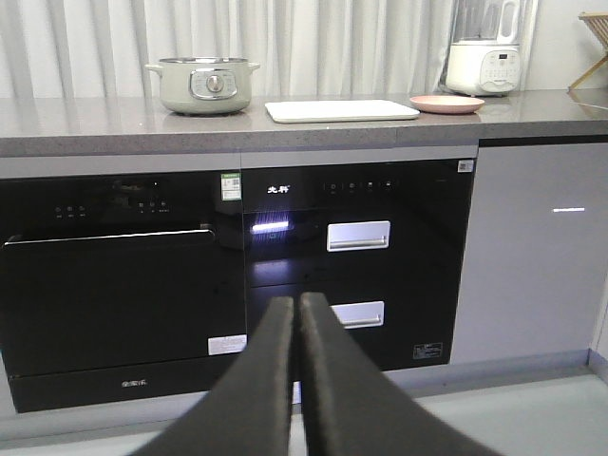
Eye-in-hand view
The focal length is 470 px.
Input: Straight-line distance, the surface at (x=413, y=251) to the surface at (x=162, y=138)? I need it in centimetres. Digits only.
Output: 69.0
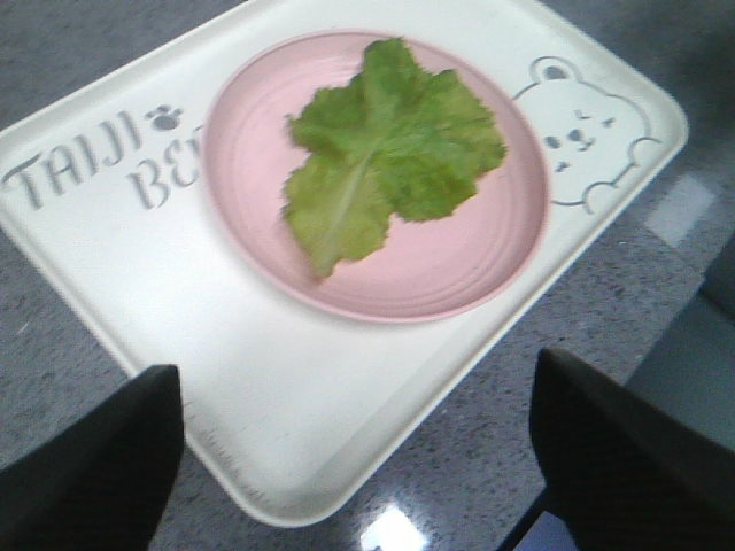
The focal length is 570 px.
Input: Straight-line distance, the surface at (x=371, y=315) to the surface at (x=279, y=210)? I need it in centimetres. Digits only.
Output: 8.2
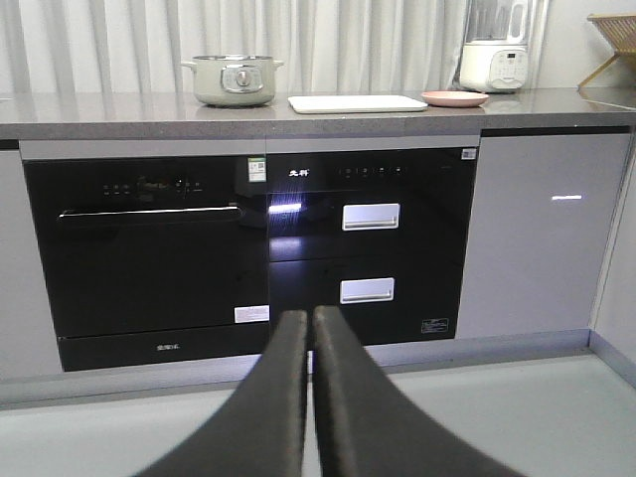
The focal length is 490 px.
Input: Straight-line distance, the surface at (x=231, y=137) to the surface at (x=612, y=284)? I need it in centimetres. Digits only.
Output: 123.1
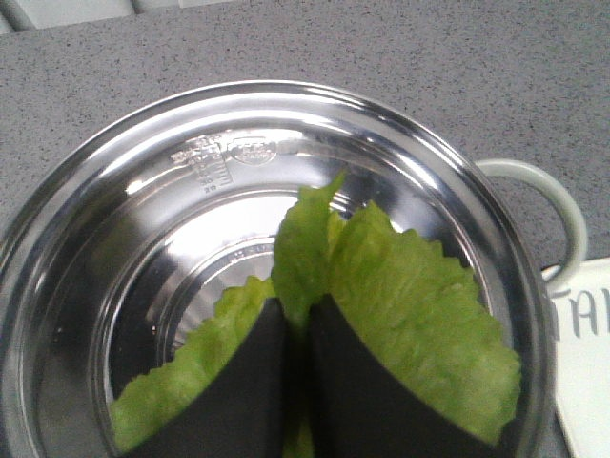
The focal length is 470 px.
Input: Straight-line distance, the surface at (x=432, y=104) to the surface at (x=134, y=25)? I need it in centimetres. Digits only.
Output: 28.5
